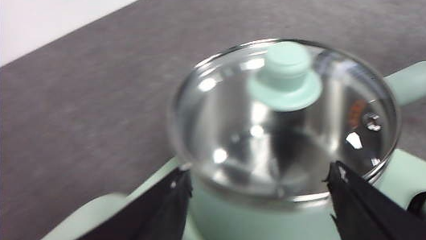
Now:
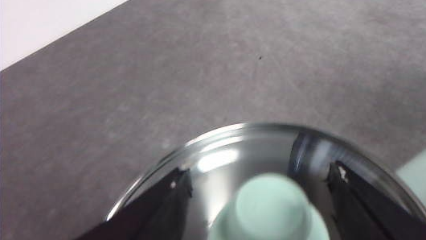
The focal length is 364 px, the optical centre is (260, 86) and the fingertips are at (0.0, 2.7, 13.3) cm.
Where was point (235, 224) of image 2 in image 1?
[268, 60]
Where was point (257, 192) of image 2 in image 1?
[282, 47]
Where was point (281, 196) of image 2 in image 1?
[296, 49]
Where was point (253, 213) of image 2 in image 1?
[279, 54]
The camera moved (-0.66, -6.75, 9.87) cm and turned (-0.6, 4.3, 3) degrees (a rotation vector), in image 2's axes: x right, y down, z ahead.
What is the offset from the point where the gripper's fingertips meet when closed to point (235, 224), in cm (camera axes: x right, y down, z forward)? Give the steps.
Match in image 1: (268, 60)
Lens distortion: small
Without the rotation = (268, 60) rotated by (0.6, -4.3, -3) degrees = (239, 56)
Parallax in y = 56 - 224 = -168 px
Pixels from centre = 56 - 86 = -30 px
Depth = (focal length * move down - pixels from centre * move ahead) / parallax = (364 * (-6.75) - (-30) * 9.87) / (-168) = (-2457 - (-296.1)) / (-168) = -2160.9 / (-168) = 12.9 cm
Right of the camera = (x - centre x) * depth / focal length = (235 - 260) * 12.9 / 364 = -0.9 cm
Down from the camera = (y - centre y) * depth / focal length = (224 - 86) * 12.9 / 364 = 4.9 cm
From the fingertips = (right, down, depth) - fingertips = (-0.9, 4.9, 12.9) - (0.0, 2.7, 13.3) = (-0.9, 2.2, -0.4) cm
Would the fingertips close on that exact spot? no
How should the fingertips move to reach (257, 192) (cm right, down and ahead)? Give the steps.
Match in image 1: (282, 47)
Lens distortion: small
Without the rotation = (282, 47) rotated by (0.6, -4.3, -3) degrees = (253, 43)
Parallax in y = 43 - 192 = -149 px
Pixels from centre = 43 - 86 = -43 px
Depth = (focal length * move down - pixels from centre * move ahead) / parallax = (364 * (-6.75) - (-43) * 9.87) / (-149) = (-2457 - (-424.41)) / (-149) = -2032.59 / (-149) = 13.6 cm
Right of the camera = (x - centre x) * depth / focal length = (257 - 260) * 13.6 / 364 = -0.1 cm
Down from the camera = (y - centre y) * depth / focal length = (192 - 86) * 13.6 / 364 = 4.0 cm
From the fingertips = (right, down, depth) - fingertips = (-0.1, 4.0, 13.6) - (0.0, 2.7, 13.3) = (-0.1, 1.3, 0.3) cm
Would the fingertips close on that exact spot? maybe
